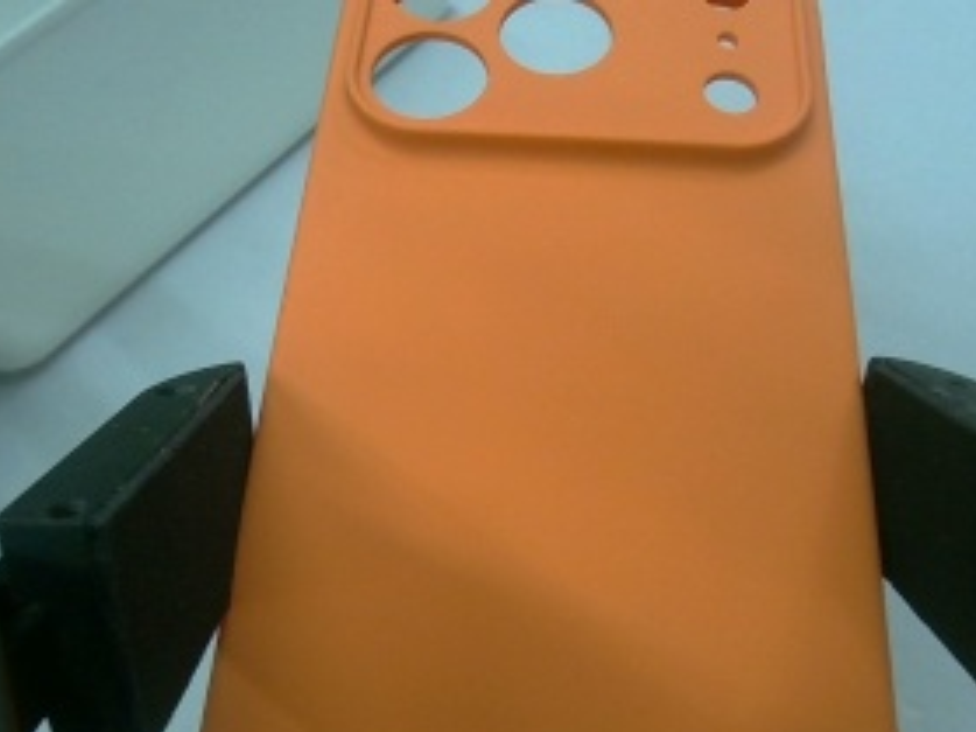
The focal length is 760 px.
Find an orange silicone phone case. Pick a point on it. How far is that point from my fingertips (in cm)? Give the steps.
Where the fingertips would meet: at (559, 464), depth ≈ 11.2 cm
Orange silicone phone case: at (554, 649), depth ≈ 8.1 cm
Ahead = object depth - fingertip depth = 8.1 - 11.2 = -3.1 cm
Right of the fingertips ≈ -0.3 cm
Down from the fingertips ≈ 1.8 cm
Total distance = √(ahead² + right² + down²) = √((-3.1)² + (-0.3)² + 1.8²) = 3.6 cm
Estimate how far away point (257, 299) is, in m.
0.283
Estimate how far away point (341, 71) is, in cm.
10.7
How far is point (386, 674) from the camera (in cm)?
8.1
